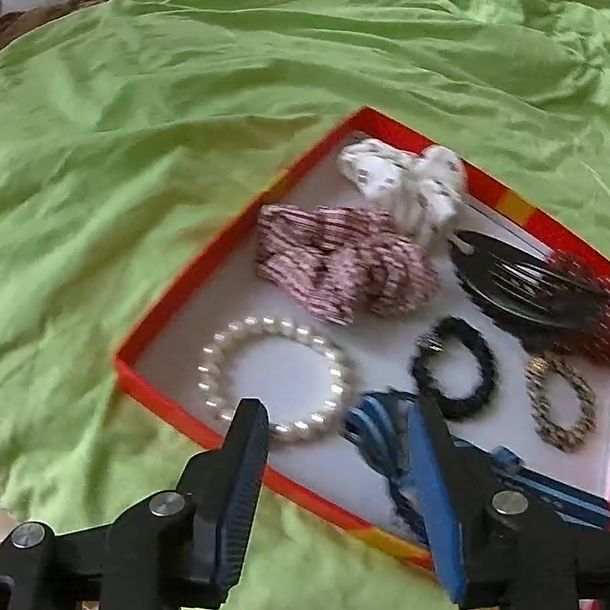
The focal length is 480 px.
Direction in the image for moving the red-rimmed white tray near <324, 475> to the pink scrunchie near <341, 262>? Answer up or down.
Up
When the red-rimmed white tray near <324, 475> is moved to the green cloth near <15, 221>, is the motion up or down in the image?
Up
To bring the pink scrunchie near <341, 262> to the green cloth near <15, 221>, is the motion to the right or to the left in the image?
Left
